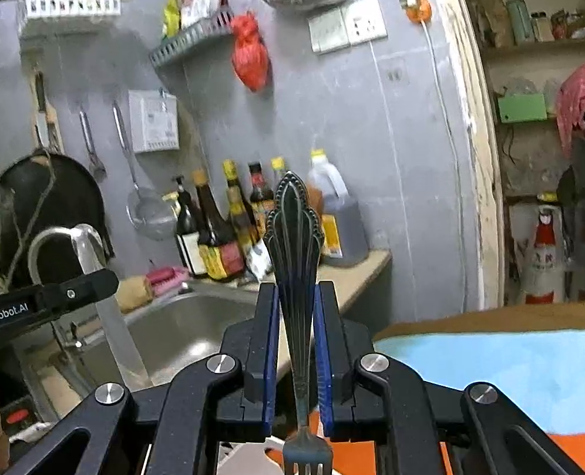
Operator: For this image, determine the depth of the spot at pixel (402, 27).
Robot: About 23.6in from the camera.
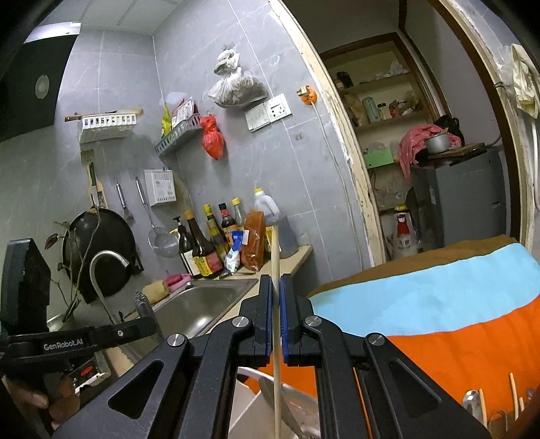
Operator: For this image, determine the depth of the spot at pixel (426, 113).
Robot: About 49.3in from the camera.
